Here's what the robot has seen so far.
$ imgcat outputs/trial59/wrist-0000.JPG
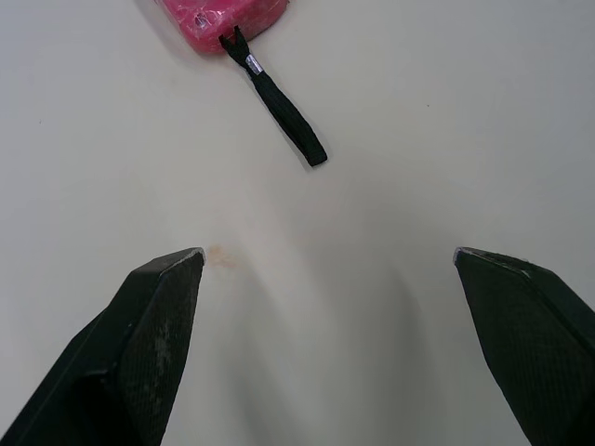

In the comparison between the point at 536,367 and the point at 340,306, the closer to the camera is the point at 536,367.
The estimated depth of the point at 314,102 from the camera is 6.0in.
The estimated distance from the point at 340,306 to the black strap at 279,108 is 3.2in.
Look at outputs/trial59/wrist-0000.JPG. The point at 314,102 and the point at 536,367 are 4.7in apart.
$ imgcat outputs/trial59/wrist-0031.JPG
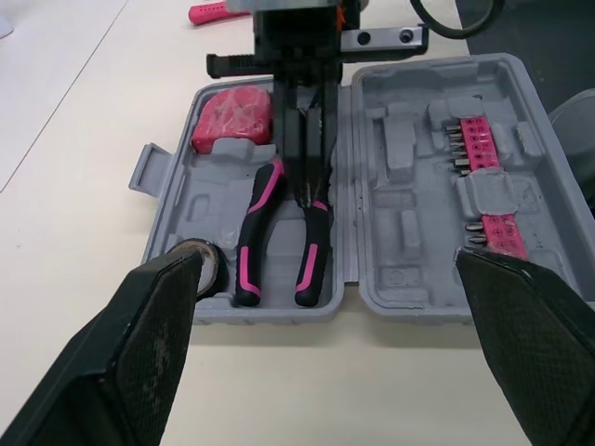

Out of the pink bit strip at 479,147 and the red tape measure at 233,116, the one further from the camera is the red tape measure.
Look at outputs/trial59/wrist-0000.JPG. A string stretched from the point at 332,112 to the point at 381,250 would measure 2.3in.
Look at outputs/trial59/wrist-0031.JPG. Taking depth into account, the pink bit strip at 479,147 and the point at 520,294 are 6.9in apart.
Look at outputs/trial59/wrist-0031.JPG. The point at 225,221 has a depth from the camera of 9.1in.
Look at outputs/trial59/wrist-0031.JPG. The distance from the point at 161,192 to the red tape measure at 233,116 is 3.1in.
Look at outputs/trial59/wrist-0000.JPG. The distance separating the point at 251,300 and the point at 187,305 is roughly 2.0in.
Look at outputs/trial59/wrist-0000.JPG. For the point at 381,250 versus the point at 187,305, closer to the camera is the point at 187,305.
